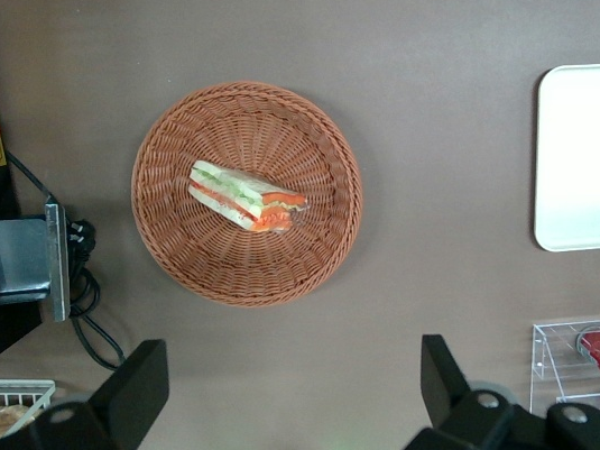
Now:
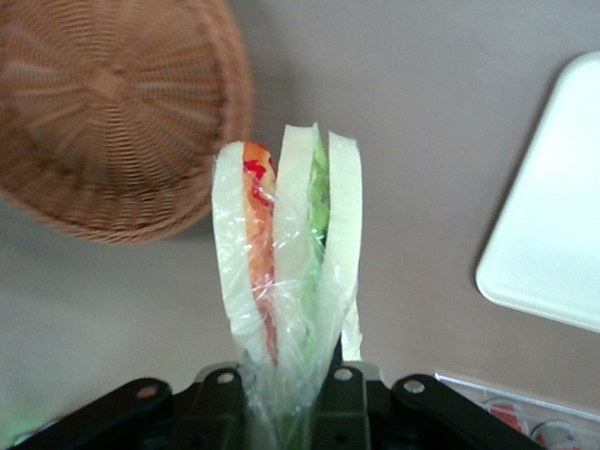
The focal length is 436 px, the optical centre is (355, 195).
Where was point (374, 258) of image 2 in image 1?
[461, 252]
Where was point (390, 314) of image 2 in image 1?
[486, 290]
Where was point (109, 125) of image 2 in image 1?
hidden
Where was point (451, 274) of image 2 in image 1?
[518, 244]
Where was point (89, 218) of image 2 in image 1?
[258, 289]
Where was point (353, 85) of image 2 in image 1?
[411, 139]
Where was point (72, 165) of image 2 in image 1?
[235, 259]
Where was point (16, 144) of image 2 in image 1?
[196, 256]
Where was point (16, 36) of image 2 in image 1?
[183, 183]
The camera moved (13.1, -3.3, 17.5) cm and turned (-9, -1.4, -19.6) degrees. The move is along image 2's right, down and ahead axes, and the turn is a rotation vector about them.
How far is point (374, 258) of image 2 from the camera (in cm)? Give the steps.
In image 1: (461, 252)
Lens distortion: small
With the camera's turn undone = (461, 252) rotated by (9, 1.4, 19.6) degrees = (457, 218)
Shift in x = 457 - 374 = 83 px
Pixels from centre = 457 - 355 = 102 px
Depth = (focal length * move right - pixels from centre * move ahead) / shift = (436 * 13.1 - 102 * 17.5) / 83 = (5711.6 - 1785) / 83 = 3926.6 / 83 = 47.3 cm
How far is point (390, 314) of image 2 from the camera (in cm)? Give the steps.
In image 1: (486, 290)
Lens distortion: small
With the camera's turn undone = (486, 290) rotated by (9, 1.4, 19.6) degrees = (466, 261)
Shift in x = 466 - 390 = 76 px
Pixels from centre = 466 - 355 = 111 px
Depth = (focal length * move right - pixels from centre * move ahead) / shift = (436 * 13.1 - 111 * 17.5) / 76 = (5711.6 - 1942.5) / 76 = 3769.1 / 76 = 49.6 cm
